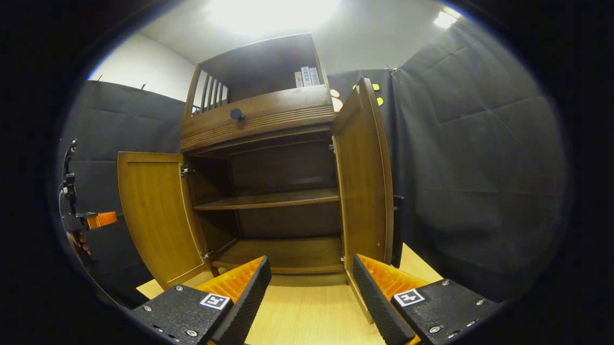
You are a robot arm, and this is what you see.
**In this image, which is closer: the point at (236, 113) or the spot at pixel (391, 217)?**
spot at pixel (391, 217)

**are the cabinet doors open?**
yes, both are open

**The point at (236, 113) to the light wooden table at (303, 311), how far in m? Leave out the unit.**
0.579

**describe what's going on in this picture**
a brown wooden cabinet stands on a light wooden surface with its two doors swung open and its shelves bare. a few small book-like items sit in the open section at the top, and dark fabric hangs around the area. the black and orange gripper fingers show at the bottom, and another orange-tipped device is off to the left.

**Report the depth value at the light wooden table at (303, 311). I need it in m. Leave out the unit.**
0.278

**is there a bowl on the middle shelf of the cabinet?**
no, that shelf is empty

